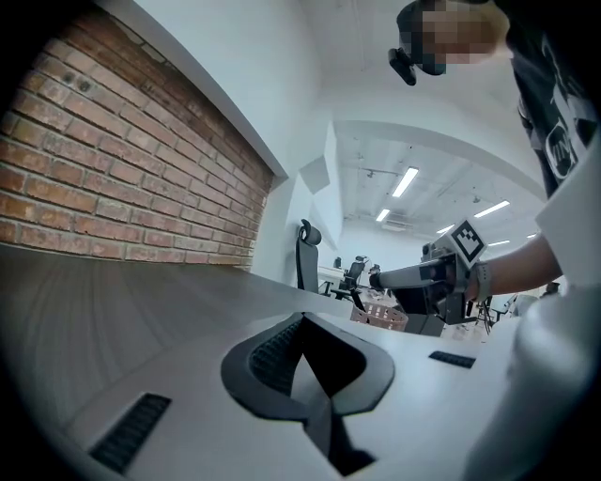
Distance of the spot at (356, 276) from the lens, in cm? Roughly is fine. I'd estimate 313 centimetres.
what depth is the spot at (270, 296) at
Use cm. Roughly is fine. 46 centimetres, roughly.
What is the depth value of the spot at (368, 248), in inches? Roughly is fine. The spot at (368, 248) sits about 174 inches away.
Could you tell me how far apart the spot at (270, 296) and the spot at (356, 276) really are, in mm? About 3087 millimetres.
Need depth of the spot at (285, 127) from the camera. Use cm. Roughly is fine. Its depth is about 80 centimetres.
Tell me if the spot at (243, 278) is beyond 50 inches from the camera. Nope.
